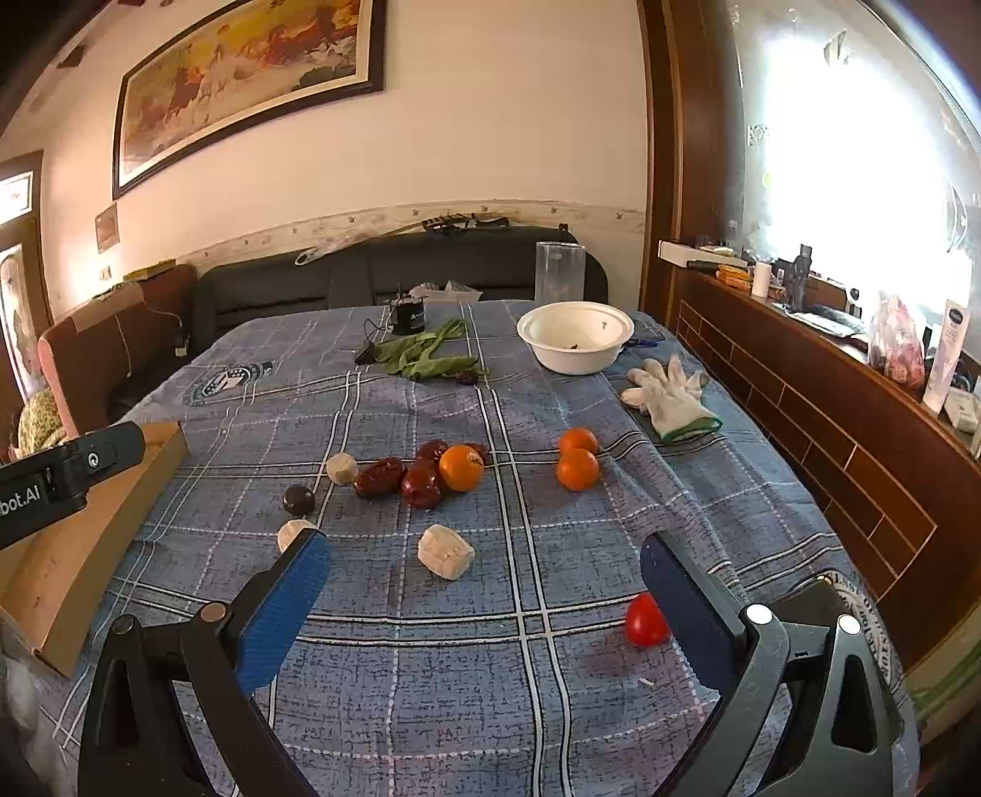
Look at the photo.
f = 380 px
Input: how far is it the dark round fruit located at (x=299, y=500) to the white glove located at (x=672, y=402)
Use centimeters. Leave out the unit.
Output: 36.1
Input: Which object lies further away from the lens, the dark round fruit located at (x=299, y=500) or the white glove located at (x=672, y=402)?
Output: white glove
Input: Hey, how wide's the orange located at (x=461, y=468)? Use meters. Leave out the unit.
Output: 0.036
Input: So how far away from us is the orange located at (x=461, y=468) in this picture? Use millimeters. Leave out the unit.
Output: 281
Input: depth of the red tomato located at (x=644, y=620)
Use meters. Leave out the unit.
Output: 0.168
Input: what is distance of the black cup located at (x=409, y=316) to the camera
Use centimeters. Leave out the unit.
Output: 59.4
